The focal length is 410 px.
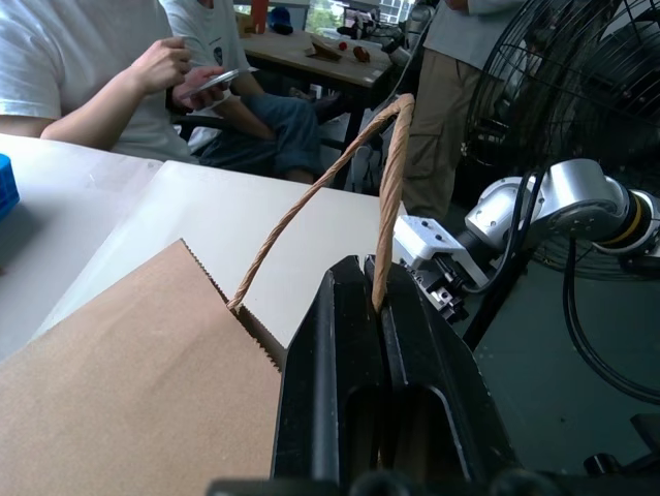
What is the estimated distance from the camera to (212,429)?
0.364 feet

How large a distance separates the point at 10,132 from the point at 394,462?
849 millimetres

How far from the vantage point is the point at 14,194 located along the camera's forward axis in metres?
0.451

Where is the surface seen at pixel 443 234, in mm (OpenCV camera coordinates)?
(94, -12, 339)

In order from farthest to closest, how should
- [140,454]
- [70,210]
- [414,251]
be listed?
[70,210] > [414,251] > [140,454]

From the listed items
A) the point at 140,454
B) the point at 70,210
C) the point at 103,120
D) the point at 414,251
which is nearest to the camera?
the point at 140,454

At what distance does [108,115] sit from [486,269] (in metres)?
0.683

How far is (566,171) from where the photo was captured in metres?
0.342

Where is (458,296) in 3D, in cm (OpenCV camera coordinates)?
(10.0, 3.8, 31.8)

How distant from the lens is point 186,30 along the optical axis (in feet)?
3.395

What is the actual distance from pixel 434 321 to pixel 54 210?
1.744 ft

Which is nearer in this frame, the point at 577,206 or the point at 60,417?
the point at 60,417

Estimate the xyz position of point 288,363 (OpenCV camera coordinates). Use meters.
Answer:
(-0.007, 0.018, 0.064)

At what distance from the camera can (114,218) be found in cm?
48.4

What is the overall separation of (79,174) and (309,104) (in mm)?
906

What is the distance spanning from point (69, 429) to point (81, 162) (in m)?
0.567

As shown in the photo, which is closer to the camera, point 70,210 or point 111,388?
point 111,388

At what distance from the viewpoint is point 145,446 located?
0.110 metres

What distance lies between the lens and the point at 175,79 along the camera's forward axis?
721 millimetres

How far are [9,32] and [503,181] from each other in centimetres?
78.6

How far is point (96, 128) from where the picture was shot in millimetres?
707

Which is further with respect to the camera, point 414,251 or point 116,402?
point 414,251

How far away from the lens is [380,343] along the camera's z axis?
0.067 metres
